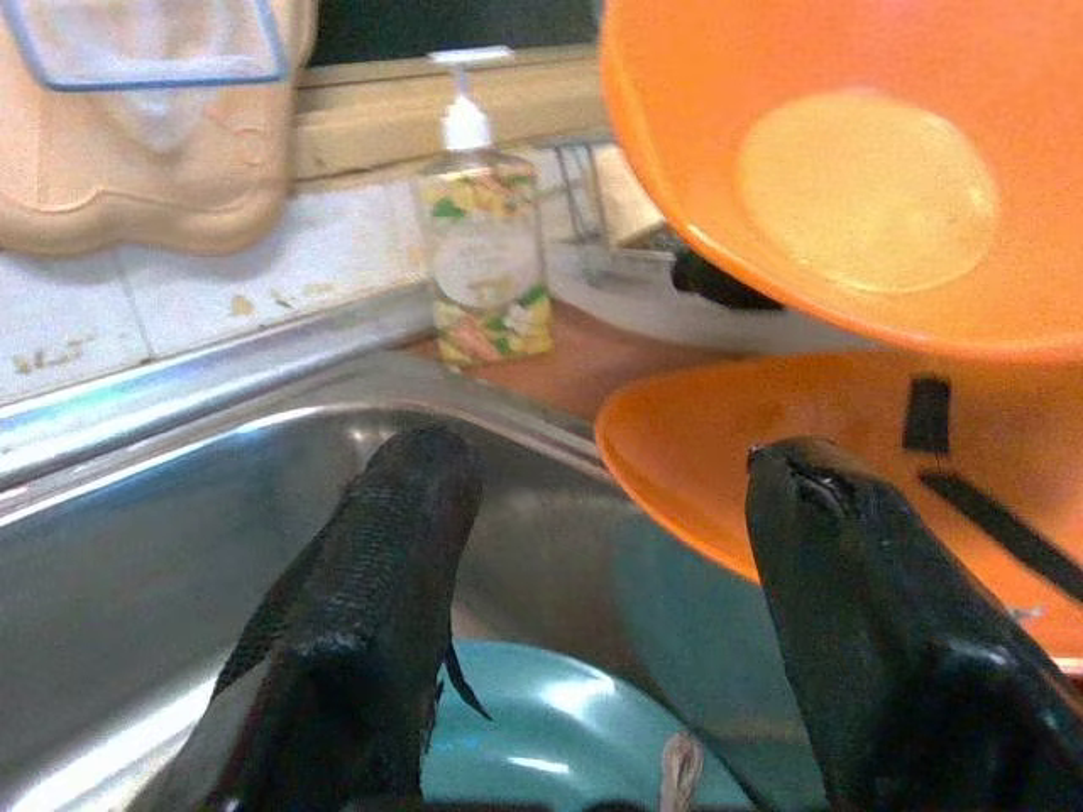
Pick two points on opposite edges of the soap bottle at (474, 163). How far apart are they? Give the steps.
True size ≈ 18.1 cm
Opposite edges: (462, 52), (496, 361)
Size in pixels = √((496 − 462)² + (361 − 52)²) = 311 px
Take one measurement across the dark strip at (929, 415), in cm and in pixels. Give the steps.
True size ≈ 1.8 cm
Opposite edges: (905, 415), (947, 416)
Size in pixels = √((947 − 905)² + (416 − 415)²) = 42 px
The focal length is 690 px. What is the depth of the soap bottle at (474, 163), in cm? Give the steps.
Depth = focal length × true size / size in pixels = 690 × 18.1 / 311 = 40.2 cm
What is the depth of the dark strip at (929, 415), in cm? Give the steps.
Depth = focal length × true size / size in pixels = 690 × 1.8 / 42 = 29.6 cm
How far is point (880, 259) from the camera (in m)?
0.23
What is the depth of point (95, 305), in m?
0.40
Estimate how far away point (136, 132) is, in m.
0.37
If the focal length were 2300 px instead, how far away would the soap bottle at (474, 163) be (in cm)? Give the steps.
Depth = focal length × true size / size in pixels = 2300 × 18.1 / 311 = 133.9 cm
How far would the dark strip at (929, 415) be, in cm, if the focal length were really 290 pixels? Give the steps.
Depth = focal length × true size / size in pixels = 290 × 1.8 / 42 = 12.4 cm
